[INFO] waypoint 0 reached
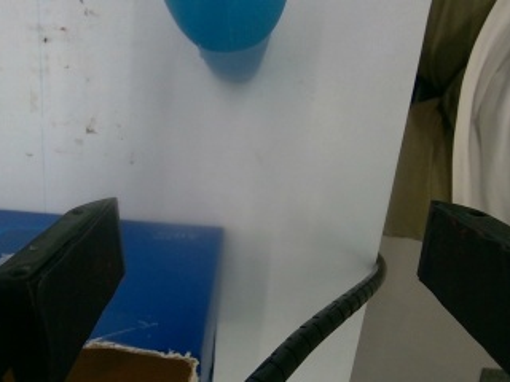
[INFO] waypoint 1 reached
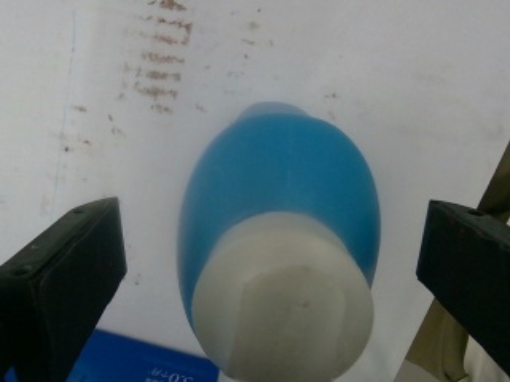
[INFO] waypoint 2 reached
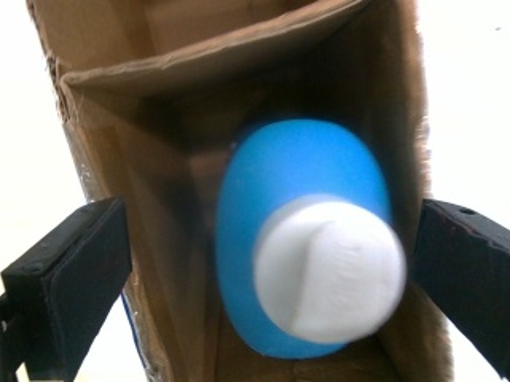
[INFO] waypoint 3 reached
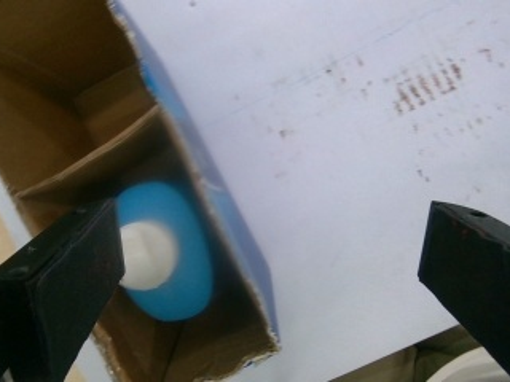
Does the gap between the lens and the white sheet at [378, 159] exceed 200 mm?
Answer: yes
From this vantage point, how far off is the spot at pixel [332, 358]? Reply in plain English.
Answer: 358 mm or so.
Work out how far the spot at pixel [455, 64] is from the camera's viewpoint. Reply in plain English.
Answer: That's 363 mm.
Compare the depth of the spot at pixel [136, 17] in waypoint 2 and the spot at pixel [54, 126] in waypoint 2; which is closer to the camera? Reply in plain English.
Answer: It's the spot at pixel [136, 17] in waypoint 2.
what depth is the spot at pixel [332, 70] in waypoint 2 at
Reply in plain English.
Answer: The depth is 164 mm.
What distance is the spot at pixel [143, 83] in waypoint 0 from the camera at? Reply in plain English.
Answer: It's about 274 mm away.
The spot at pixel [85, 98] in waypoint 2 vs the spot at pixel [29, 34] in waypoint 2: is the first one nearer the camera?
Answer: yes
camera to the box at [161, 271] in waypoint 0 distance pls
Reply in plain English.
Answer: It's about 214 mm away.
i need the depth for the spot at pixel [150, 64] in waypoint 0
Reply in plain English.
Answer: Estimated at 271 mm.
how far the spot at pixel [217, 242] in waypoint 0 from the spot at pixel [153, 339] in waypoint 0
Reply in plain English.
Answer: They're about 121 mm apart.
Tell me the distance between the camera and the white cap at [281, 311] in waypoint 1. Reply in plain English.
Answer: The white cap at [281, 311] in waypoint 1 sits about 53 mm away.
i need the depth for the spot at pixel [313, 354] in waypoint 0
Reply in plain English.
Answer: Approximately 335 mm.
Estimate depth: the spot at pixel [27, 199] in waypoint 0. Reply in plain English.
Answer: Around 291 mm.
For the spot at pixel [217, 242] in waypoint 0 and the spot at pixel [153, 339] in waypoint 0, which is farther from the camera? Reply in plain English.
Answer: The spot at pixel [217, 242] in waypoint 0, I'd say.
